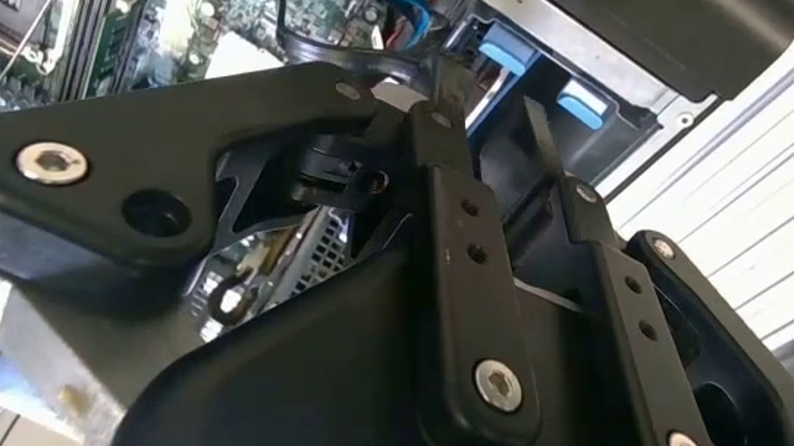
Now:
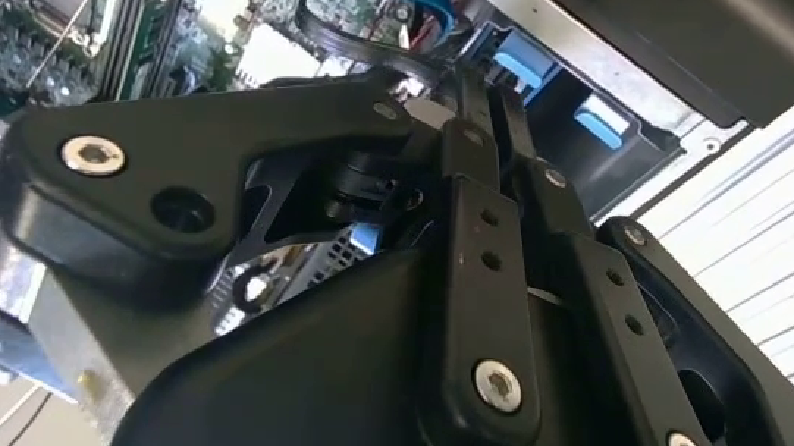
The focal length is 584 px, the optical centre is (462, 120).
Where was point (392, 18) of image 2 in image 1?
[361, 20]
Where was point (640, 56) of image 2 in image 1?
[618, 39]
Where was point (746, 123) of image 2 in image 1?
[716, 97]
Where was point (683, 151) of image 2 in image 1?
[659, 127]
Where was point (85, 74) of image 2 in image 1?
[40, 91]
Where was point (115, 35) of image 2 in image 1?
[71, 50]
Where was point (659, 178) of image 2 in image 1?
[639, 153]
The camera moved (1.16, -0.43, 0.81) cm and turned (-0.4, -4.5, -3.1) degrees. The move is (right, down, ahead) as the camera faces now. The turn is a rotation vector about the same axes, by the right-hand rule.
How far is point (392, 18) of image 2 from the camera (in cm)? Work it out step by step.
In image 1: (361, 20)
Lens distortion: small
Corrected for the turn = (361, 20) rotated by (0.4, 4.5, 3.1) degrees = (413, 13)
Disparity in x = 413 - 392 = 21 px
Pixels from centre = 413 - 462 = -49 px
Depth = (focal length * move right - pixels from centre * move ahead) / disparity = (584 * 1.16 - (-49) * 0.81) / 21 = (677.44 - (-39.69)) / 21 = 717.13 / 21 = 34.1 cm
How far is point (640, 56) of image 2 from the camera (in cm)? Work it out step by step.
In image 1: (618, 39)
Lens distortion: small
Corrected for the turn = (618, 39) rotated by (0.4, 4.5, 3.1) degrees = (673, 43)
Disparity in x = 673 - 640 = 33 px
Pixels from centre = 673 - 462 = 211 px
Depth = (focal length * move right - pixels from centre * move ahead) / disparity = (584 * 1.16 - 211 * 0.81) / 33 = (677.44 - 170.91) / 33 = 506.53 / 33 = 15.3 cm
